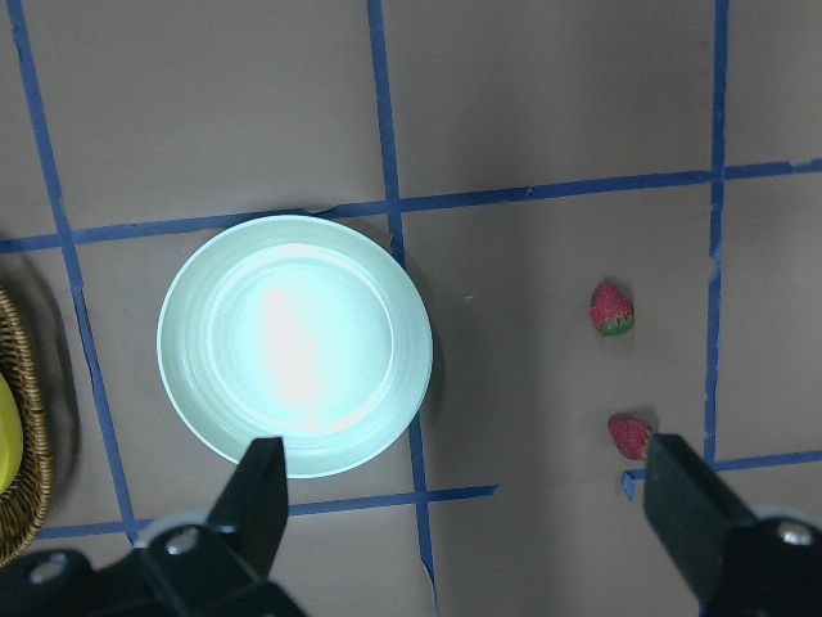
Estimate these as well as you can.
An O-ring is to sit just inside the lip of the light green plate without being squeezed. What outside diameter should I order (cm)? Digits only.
18.7
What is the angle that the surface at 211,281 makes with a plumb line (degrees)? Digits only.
70
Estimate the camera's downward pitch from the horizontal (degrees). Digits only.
76
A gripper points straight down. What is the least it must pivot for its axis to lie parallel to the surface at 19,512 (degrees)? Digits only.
58
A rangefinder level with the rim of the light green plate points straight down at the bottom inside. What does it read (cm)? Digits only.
1.6
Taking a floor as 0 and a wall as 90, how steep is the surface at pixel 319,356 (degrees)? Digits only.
1
